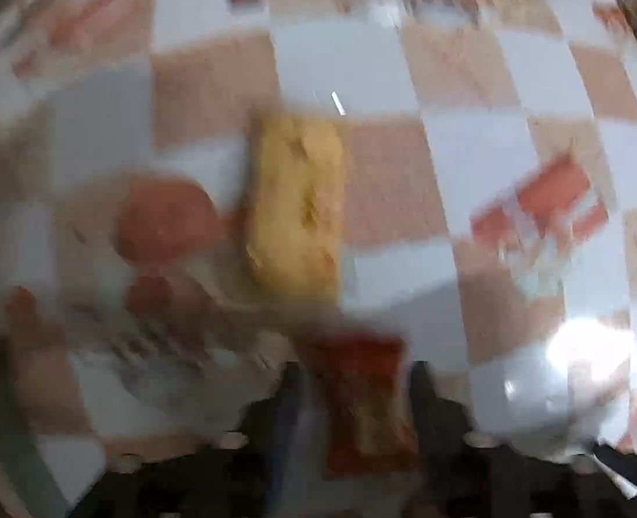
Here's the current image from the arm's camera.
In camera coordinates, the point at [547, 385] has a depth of 15.7 cm.
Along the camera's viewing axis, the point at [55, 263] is 14.4 cm out.
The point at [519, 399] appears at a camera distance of 15.6 cm.
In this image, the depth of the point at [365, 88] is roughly 15.8 cm.
